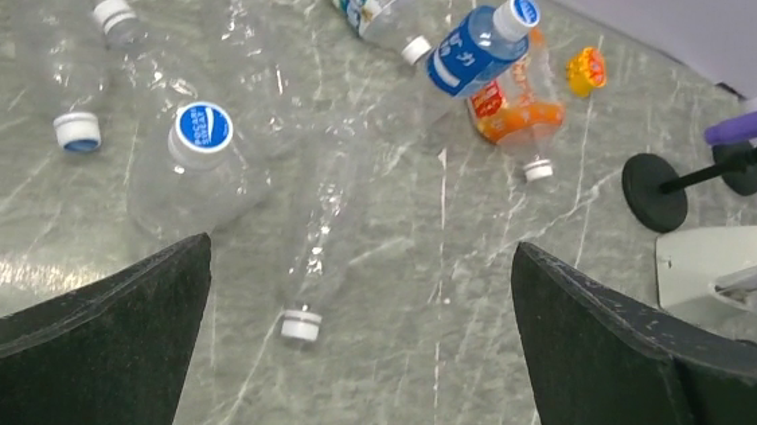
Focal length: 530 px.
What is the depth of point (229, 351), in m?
0.437
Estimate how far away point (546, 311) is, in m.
0.115
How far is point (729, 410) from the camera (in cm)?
5.6
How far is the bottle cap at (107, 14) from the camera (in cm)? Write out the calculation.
Physical size: about 3.0 cm
Endpoints: (95, 21), (128, 4)
Size in pixels = sqrt((128 - 95)^2 + (21 - 4)^2) = 37 px
Distance = focal length * physical size / size in pixels = 530 * 3.0 / 37 = 43.0 cm
